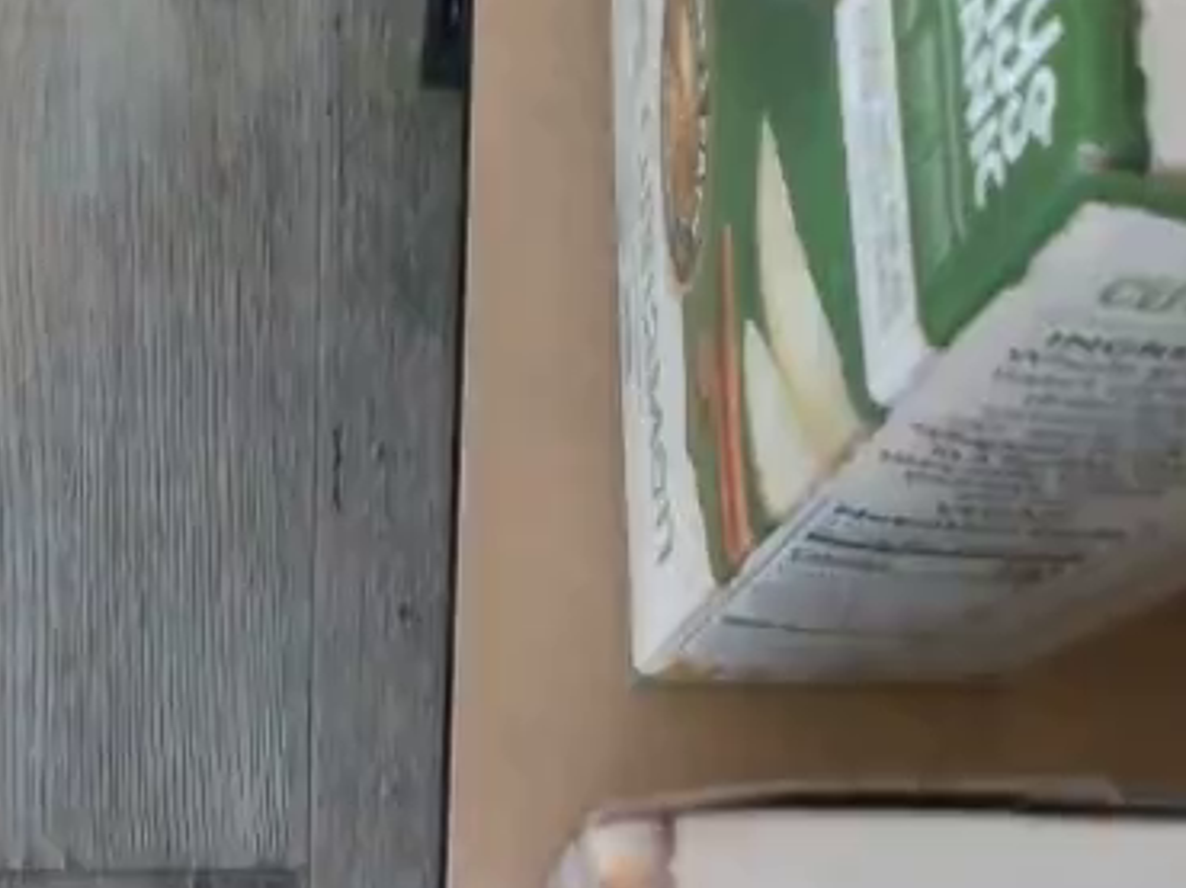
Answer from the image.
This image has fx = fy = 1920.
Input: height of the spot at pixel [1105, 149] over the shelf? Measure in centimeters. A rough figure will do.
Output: ~20 centimetres.
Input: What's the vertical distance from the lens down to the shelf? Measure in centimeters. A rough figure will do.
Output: ~31 centimetres.
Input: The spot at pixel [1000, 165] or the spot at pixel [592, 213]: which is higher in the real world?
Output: The spot at pixel [1000, 165].
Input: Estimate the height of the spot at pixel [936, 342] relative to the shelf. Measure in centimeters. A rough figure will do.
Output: ~17 centimetres.
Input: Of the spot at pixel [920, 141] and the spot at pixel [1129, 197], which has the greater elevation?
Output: The spot at pixel [1129, 197].
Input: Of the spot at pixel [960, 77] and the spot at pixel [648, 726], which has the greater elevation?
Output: The spot at pixel [960, 77].
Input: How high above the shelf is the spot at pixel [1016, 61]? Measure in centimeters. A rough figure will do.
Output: ~19 centimetres.
